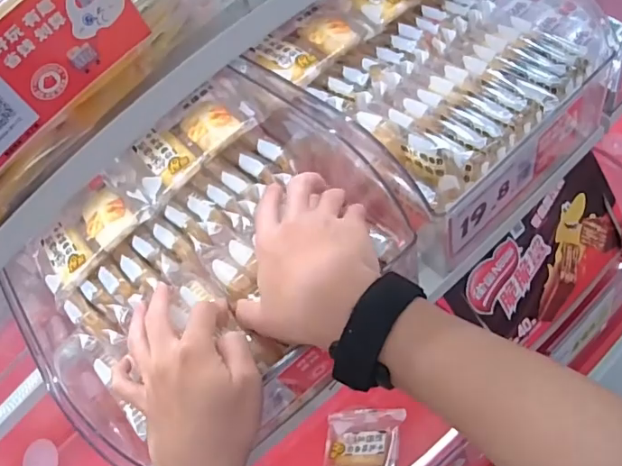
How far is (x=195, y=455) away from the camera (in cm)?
29.5

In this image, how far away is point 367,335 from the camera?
27.2 cm

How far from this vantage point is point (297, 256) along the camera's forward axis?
13.10 inches

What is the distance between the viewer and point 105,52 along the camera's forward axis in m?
0.248

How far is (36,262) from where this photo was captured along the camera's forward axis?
448mm

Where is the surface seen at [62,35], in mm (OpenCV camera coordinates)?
(-110, -96, 227)

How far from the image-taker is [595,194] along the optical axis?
51.1 cm

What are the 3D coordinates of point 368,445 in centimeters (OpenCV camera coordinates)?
(6.3, 21.7, 54.3)

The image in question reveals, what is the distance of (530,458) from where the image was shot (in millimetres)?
227

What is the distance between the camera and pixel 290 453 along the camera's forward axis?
2.466 ft

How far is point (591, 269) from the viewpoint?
529mm
